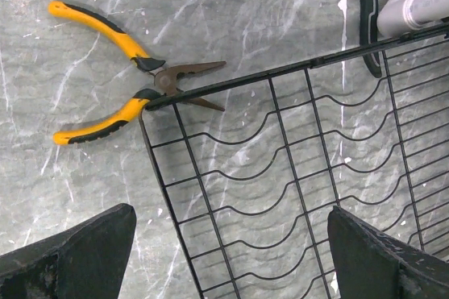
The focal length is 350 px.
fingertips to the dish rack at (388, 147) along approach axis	190 mm
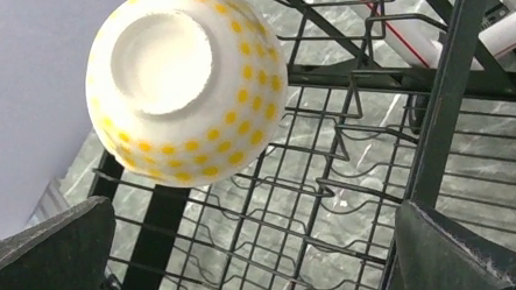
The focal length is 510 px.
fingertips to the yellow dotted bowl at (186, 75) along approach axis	104 mm
